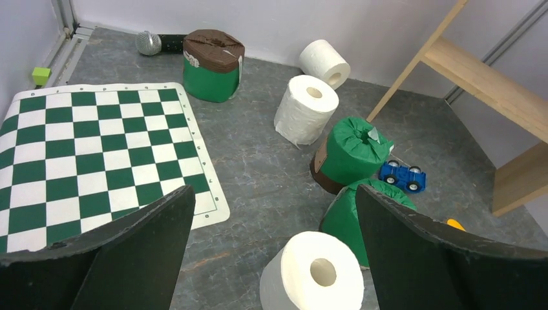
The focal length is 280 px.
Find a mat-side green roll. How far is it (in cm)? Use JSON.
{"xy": [214, 51], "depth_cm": 53.7}
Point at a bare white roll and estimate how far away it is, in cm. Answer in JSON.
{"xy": [309, 103], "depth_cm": 54.5}
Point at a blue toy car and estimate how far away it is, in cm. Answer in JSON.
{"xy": [400, 175], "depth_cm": 61.9}
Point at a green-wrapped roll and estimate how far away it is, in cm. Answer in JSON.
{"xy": [353, 153], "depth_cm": 47.9}
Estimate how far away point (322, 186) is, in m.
0.56
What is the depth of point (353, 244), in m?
0.43
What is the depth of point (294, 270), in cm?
33.2
